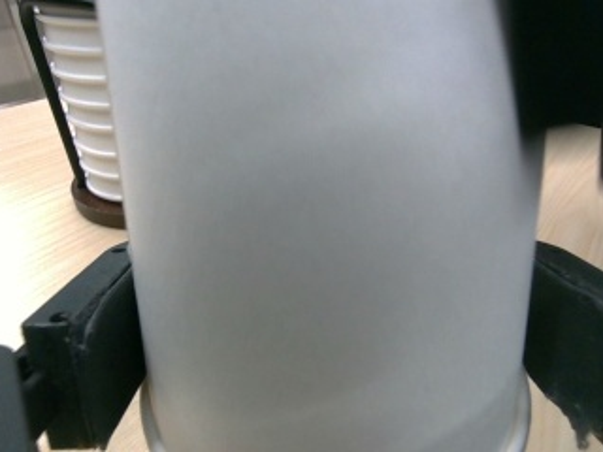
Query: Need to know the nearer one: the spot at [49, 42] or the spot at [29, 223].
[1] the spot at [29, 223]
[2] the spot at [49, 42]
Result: [2]
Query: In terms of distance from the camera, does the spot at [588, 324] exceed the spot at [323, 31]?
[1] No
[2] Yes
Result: [2]
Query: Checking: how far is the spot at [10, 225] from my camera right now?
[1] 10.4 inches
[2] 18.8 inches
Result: [1]
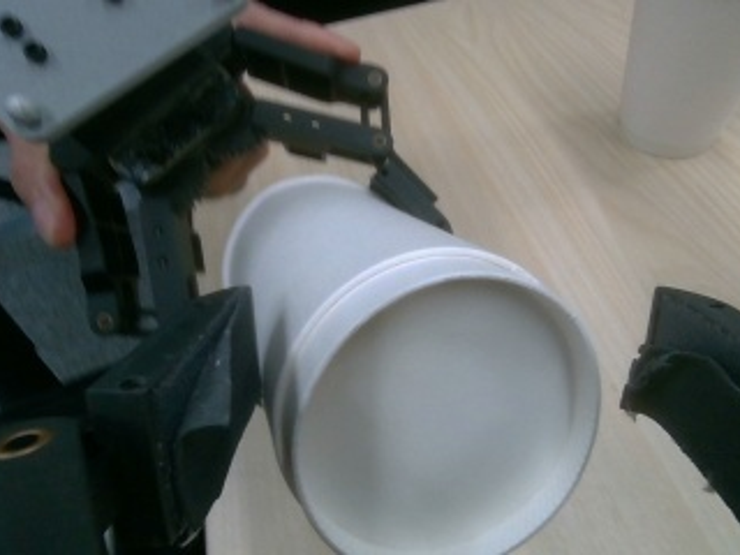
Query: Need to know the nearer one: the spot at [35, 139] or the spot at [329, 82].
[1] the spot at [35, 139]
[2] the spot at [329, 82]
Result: [1]
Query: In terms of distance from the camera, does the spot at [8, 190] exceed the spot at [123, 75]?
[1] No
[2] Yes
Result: [2]
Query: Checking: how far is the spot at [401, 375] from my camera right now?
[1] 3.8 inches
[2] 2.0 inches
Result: [1]
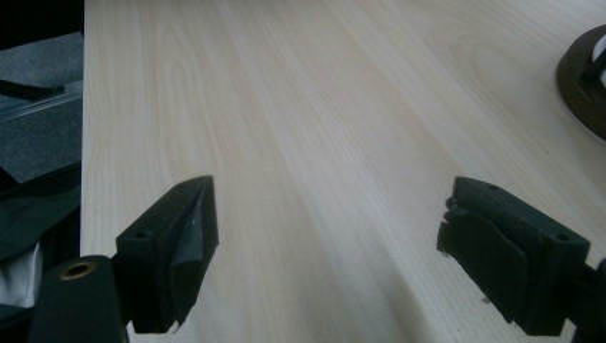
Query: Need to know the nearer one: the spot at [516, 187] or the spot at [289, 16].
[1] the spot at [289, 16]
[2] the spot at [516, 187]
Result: [2]
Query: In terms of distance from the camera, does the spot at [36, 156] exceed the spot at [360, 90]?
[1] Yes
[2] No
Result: [1]
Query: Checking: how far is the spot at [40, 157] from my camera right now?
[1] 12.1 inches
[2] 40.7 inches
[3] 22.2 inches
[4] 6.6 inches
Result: [2]
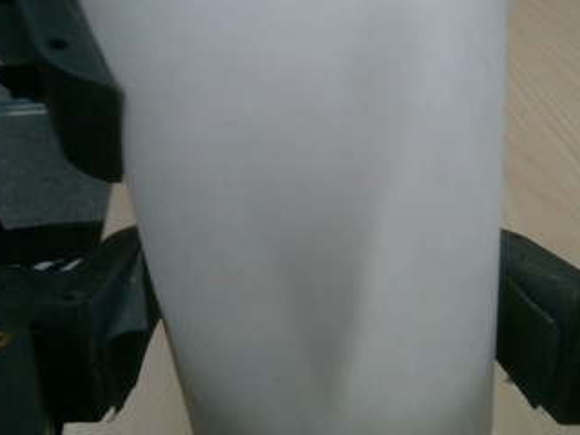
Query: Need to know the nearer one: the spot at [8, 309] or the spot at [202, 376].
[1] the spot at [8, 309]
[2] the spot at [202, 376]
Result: [2]
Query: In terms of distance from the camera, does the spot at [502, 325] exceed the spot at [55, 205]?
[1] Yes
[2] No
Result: [2]
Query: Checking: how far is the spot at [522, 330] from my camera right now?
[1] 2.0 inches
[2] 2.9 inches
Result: [2]
